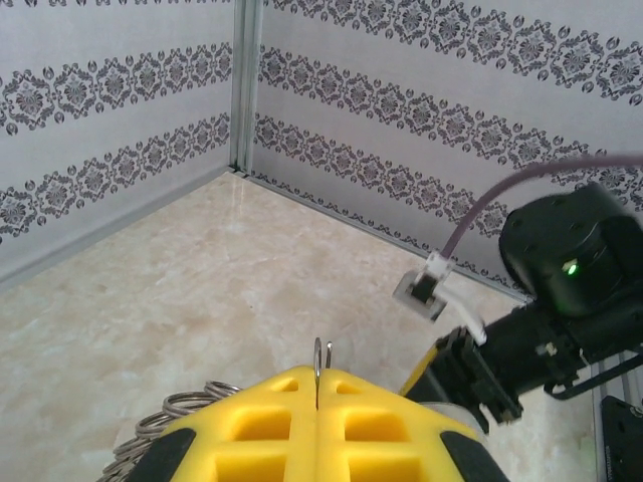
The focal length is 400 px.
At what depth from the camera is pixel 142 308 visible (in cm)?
50.9

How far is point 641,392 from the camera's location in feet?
1.722

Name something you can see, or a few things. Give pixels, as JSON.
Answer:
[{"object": "keyring", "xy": [317, 356]}]

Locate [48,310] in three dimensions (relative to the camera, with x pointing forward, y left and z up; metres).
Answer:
(0.483, 0.328, -0.082)

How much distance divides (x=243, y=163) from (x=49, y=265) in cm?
45.2

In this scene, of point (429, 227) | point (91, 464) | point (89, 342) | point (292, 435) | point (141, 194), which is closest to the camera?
point (292, 435)

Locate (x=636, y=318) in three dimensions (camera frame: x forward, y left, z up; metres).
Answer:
(0.243, -0.200, -0.046)

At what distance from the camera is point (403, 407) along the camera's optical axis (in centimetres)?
7.2

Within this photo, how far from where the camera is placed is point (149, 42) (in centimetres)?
58.3

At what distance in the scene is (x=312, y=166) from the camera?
0.821 meters

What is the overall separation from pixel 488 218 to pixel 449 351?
0.465 m

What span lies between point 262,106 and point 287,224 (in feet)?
0.901

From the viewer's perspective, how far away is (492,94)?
23.54 inches

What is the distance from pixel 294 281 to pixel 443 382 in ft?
1.086

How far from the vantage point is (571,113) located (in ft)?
1.842

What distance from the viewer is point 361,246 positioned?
691 millimetres

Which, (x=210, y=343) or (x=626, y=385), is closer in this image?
(x=210, y=343)
